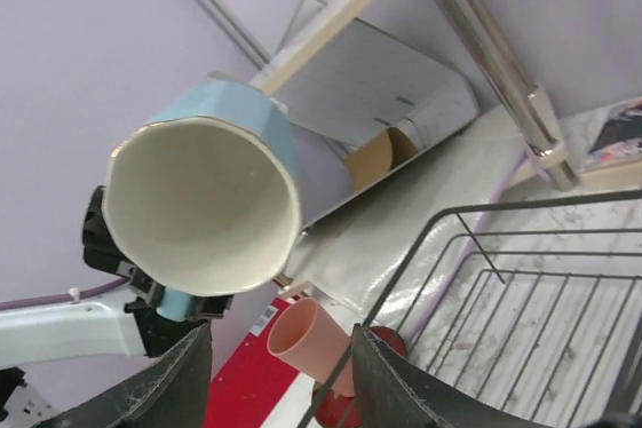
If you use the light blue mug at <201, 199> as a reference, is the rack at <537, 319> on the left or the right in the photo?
right
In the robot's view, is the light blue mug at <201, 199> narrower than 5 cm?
no
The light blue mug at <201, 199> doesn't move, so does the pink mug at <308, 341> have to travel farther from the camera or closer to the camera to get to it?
closer
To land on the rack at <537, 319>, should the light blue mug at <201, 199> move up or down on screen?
down
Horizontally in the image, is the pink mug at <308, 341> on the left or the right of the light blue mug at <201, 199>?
right
